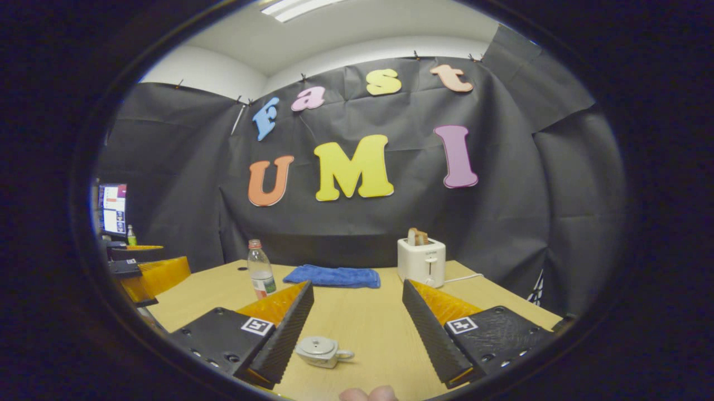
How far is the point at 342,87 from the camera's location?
32.61 inches

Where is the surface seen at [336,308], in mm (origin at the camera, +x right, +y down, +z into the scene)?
(-63, 319, 405)

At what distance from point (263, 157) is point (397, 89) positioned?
86.7 cm

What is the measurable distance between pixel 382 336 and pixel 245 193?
1008mm

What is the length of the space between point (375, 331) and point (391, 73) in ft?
4.235

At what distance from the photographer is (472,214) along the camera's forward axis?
2.006 ft

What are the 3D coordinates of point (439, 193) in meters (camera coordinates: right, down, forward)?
(0.317, -0.052, 0.645)

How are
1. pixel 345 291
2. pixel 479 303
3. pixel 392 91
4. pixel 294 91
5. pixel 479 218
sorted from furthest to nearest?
pixel 294 91 > pixel 392 91 > pixel 479 218 > pixel 345 291 > pixel 479 303

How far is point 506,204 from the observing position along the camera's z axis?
0.545 metres

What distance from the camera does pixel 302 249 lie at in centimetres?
77.7

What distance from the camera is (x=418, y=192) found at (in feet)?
2.191

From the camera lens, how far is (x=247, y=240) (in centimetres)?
84.7

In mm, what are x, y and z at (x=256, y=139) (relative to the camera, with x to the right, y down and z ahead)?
(-664, -482, 931)

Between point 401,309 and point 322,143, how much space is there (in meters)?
0.835

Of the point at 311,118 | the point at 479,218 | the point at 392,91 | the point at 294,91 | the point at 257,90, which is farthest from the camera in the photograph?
the point at 257,90

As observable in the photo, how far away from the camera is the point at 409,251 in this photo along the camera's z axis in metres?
0.491

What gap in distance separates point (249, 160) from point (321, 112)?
0.547 metres

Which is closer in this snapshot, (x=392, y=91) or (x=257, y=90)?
(x=392, y=91)

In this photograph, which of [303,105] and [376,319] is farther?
[303,105]

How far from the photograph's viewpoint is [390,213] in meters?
0.703

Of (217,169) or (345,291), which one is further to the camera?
(217,169)

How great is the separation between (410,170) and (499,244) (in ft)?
1.751

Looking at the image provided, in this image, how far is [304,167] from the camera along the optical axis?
82.0cm
